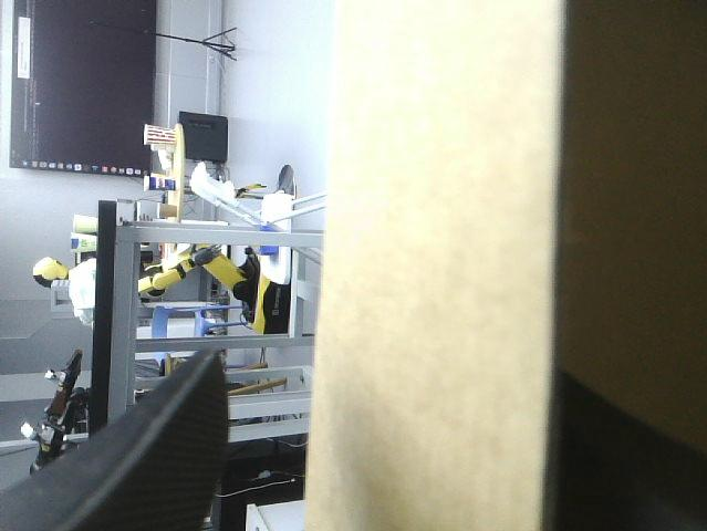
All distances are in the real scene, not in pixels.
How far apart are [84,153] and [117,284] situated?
4.309m

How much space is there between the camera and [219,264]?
531.4cm

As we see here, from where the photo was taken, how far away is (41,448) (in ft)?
7.054

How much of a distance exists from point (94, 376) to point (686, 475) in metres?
2.086

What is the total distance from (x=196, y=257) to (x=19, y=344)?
2295 mm

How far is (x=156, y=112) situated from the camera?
230.88 inches

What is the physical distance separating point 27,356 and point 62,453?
13.144 ft

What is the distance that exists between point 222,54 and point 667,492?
6.559 m

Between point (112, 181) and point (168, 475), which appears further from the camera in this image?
point (112, 181)

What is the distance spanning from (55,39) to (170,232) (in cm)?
481.2

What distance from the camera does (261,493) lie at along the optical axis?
7.179ft

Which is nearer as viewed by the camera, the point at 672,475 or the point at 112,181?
the point at 672,475

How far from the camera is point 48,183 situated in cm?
550.5

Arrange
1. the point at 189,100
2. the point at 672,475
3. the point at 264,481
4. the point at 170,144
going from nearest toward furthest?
the point at 672,475
the point at 264,481
the point at 170,144
the point at 189,100

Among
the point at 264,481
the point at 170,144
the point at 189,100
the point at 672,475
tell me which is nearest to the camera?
the point at 672,475

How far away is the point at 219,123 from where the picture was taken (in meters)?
5.980

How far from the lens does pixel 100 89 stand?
5.647m

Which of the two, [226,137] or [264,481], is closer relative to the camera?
[264,481]

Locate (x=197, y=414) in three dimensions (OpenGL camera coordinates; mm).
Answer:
(-28, -27, -100)

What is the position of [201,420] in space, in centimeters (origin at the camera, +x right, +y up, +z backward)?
(-2.8, -2.8, -10.2)

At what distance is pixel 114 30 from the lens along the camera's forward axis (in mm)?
5685

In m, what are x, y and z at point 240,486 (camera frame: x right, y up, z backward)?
(-0.438, -0.856, -2.185)

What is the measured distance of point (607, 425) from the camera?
82 mm
